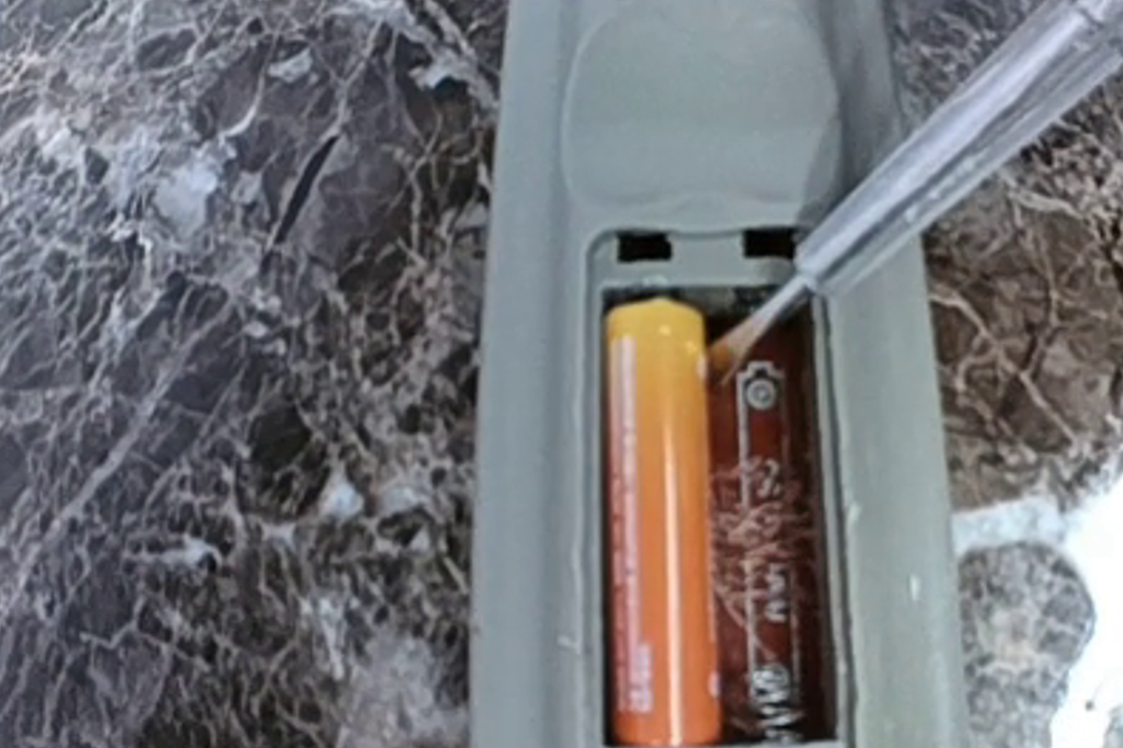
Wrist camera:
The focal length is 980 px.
Q: How far does the orange battery at (661, 587) sit from the dark battery at (763, 416)?
A) 0.6 cm B) 2.1 cm C) 3.9 cm D) 1.1 cm
A: B
Q: Please estimate the real-world length of the orange battery at (661, 587), taking its longest visible dimension.
A) 2.6 cm B) 4.2 cm
A: B
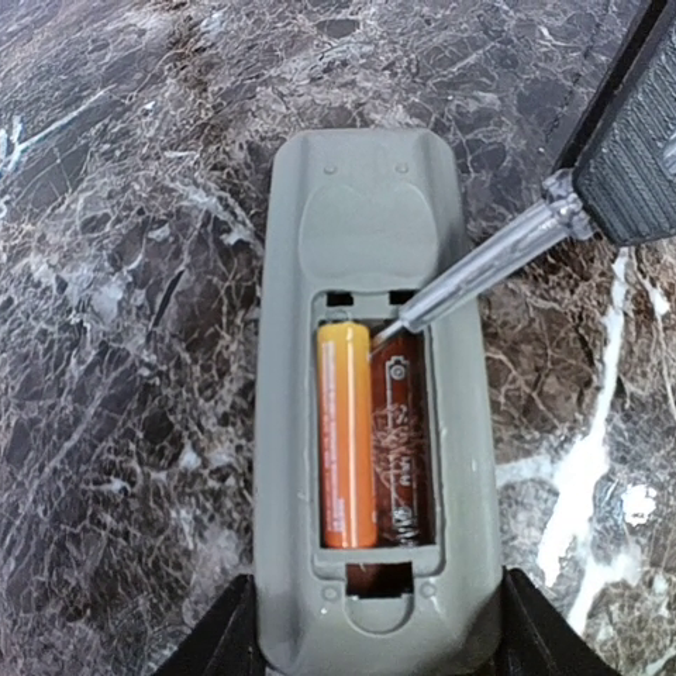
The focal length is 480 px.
Q: How far does the dark battery at (399, 362) sit from the orange battery at (345, 395) in cm?
A: 1.4 cm
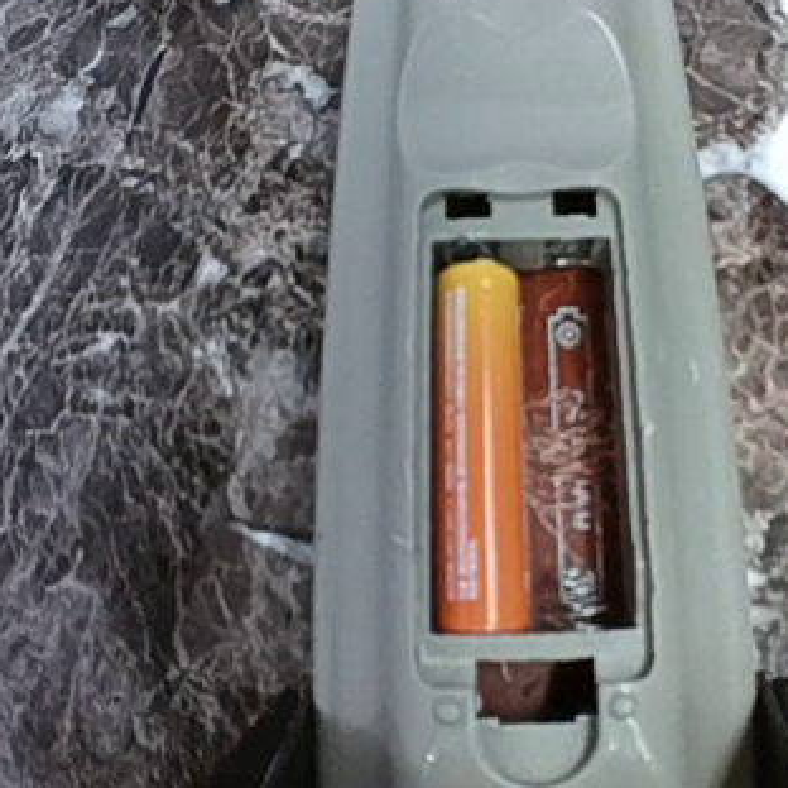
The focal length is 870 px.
Q: How far does the orange battery at (481, 519) sit from the small dark battery at (572, 390) in cm?
A: 1.9 cm
